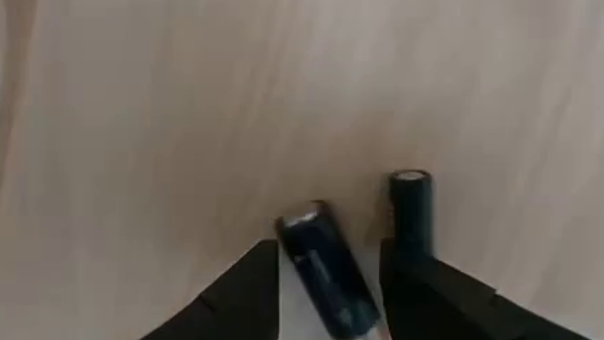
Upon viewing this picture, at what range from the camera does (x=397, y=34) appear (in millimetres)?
103

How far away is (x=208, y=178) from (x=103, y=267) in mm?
34

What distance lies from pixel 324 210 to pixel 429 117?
3.4cm

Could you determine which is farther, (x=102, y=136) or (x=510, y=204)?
(x=510, y=204)

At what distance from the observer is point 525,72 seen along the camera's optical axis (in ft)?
0.360

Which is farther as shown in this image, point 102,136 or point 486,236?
point 486,236

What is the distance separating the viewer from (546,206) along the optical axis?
120mm

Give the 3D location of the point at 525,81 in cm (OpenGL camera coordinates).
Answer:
(5.4, 2.1, -11.0)

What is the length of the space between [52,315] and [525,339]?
0.103 meters

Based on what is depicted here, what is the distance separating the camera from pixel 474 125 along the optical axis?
111 mm

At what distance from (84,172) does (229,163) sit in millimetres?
33

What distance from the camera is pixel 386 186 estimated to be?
11.1 cm

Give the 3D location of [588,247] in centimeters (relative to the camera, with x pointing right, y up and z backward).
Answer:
(7.9, -2.2, -12.6)

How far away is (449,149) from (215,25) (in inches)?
2.45

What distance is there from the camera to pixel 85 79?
0.094 metres

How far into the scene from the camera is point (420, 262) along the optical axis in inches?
3.68

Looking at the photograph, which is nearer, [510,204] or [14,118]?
[14,118]

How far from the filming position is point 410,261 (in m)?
0.094

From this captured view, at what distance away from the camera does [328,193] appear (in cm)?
10.9

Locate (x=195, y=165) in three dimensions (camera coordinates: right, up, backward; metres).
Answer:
(-0.025, 0.001, -0.103)
